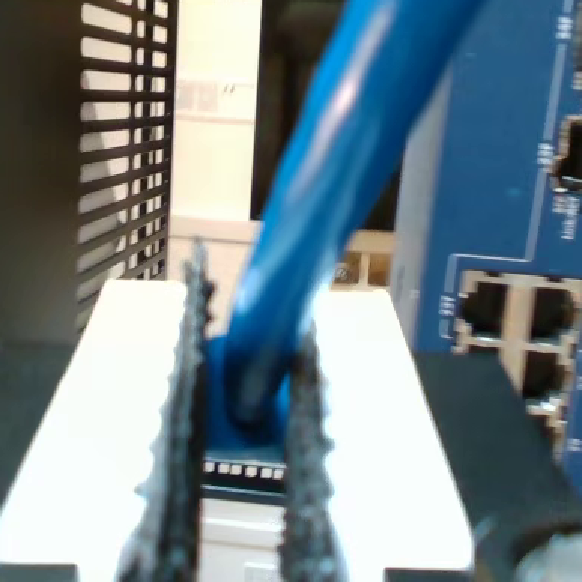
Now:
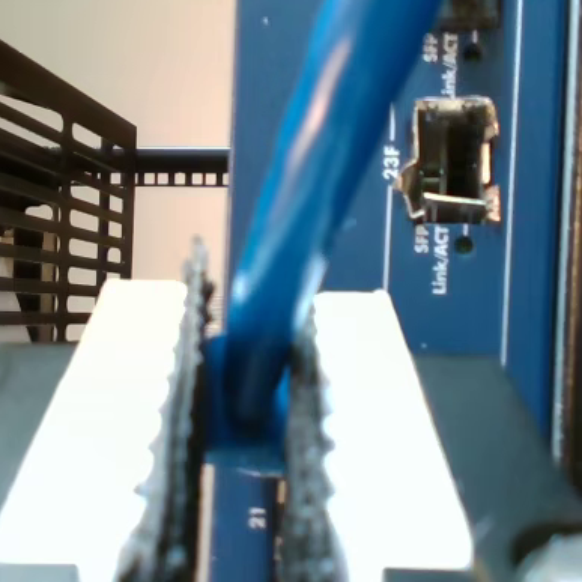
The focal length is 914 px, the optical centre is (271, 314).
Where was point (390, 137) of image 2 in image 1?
[545, 137]
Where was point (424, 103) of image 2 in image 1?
[572, 118]
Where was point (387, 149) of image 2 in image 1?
[544, 145]
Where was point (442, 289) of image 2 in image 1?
[571, 236]
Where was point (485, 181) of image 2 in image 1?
out of view
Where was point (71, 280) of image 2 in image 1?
[139, 117]
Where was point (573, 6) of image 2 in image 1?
out of view
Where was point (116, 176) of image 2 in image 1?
[169, 12]
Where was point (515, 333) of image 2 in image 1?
out of view
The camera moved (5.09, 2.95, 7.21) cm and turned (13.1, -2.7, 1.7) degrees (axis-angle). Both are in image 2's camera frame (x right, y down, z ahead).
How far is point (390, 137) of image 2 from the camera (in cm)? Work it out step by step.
Same point in image 1: (545, 137)
Lens distortion: small
Without the rotation = (545, 137) rotated by (-13.1, 2.7, -1.7) degrees = (585, 338)
Parallax in y = 338 - 137 = 201 px
Pixels from centre = 338 - 314 = 24 px
Depth = (focal length · move down - pixels from centre · move ahead) / parallax = (914 · 2.95 - 24 · 7.21) / 201 = (2696.3 - 173.04) / 201 = 2523.26 / 201 = 12.6 cm
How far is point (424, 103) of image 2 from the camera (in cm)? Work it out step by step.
Same point in image 1: (572, 118)
Lens distortion: small
Without the rotation = (572, 118) rotated by (-13.1, 2.7, -1.7) degrees = (610, 319)
Parallax in y = 319 - 103 = 216 px
Pixels from centre = 319 - 314 = 5 px
Depth = (focal length · move down - pixels from centre · move ahead) / parallax = (914 · 2.95 - 5 · 7.21) / 216 = (2696.3 - 36.05) / 216 = 2660.25 / 216 = 12.3 cm
